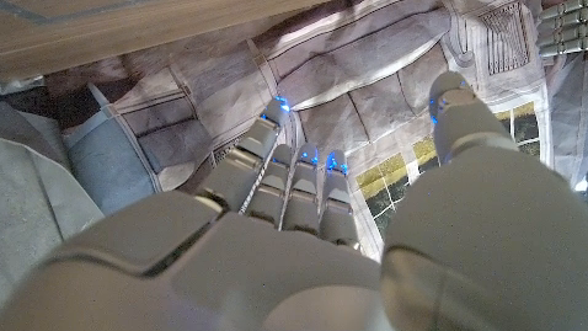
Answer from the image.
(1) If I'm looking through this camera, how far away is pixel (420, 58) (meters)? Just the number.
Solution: 0.794
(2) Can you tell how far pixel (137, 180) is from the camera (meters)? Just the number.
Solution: 0.713
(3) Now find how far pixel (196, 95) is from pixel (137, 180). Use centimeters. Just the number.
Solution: 23.8
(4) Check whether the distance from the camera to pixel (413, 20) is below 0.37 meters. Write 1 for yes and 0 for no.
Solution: 0
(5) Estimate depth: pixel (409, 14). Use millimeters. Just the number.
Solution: 764
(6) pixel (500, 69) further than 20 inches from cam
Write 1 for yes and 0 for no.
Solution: 1
